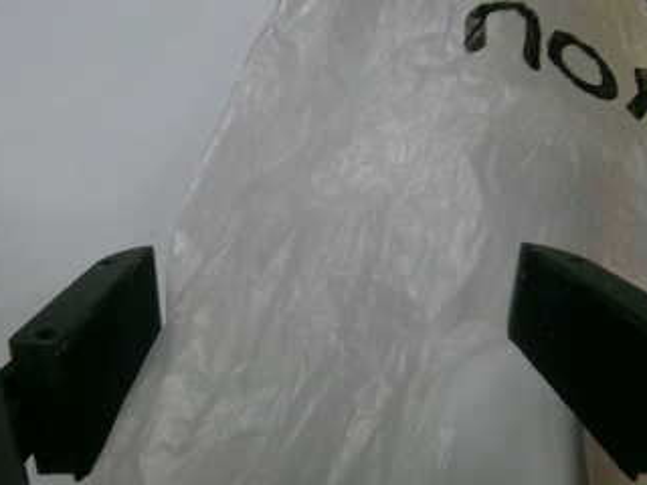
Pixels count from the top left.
Which sits further from the lens, point (571, 330) or point (557, 411)?
point (557, 411)
Now find how far point (166, 118) is from point (21, 75). Give it in inches. Just the number.
2.9
Say the depth of point (21, 75). Give it in inches. Just the number.
7.2
Depth reading at point (375, 279) (inches)? Just the number.
5.3
Quick one: depth of point (166, 118) (inches)? Just the number.
6.9
How far apart, point to point, are point (368, 114) and point (322, 128) (inches)? Just the number.
0.8
Under 9 in from the camera, point (322, 128)? (yes/no)
Yes
